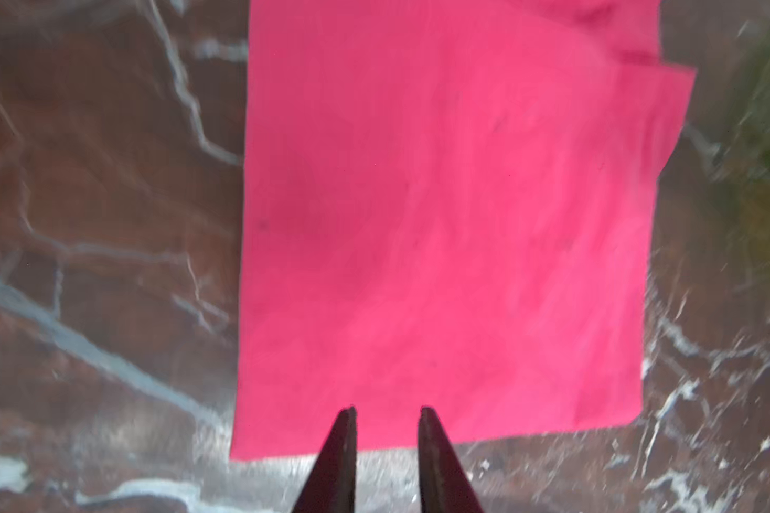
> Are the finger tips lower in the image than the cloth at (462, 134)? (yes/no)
Yes.
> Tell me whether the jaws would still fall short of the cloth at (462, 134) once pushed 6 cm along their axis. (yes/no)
Yes.
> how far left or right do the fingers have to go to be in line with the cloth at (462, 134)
Maybe 3.9 cm right.
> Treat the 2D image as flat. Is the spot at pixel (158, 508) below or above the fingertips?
In the 2D image, the spot at pixel (158, 508) is below the fingertips.
